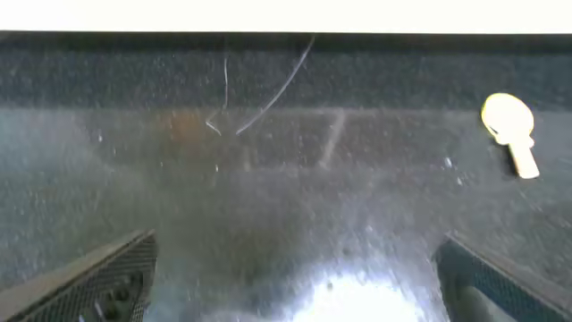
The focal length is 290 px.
Checking: how far is the spot at pixel (155, 72) from my camera right now? [millimeters] Just the number. 368
From this vantage point, how far off is the spot at pixel (267, 212)? [millimeters] Just the number. 302
Let me check the distance from the spot at pixel (124, 57) to the spot at pixel (267, 212). [millimeters] Just the number. 278
Camera-to-spot at pixel (286, 20) range? [millimeters] Just the number. 279
The spot at pixel (136, 175) vs the spot at pixel (124, 57), which is nearer the lens? spot at pixel (136, 175)
Checking: how far is the spot at pixel (214, 162) from my camera right now? [millimeters] Just the number. 323
please estimate depth for the spot at pixel (508, 170)
[millimeters] Just the number. 323
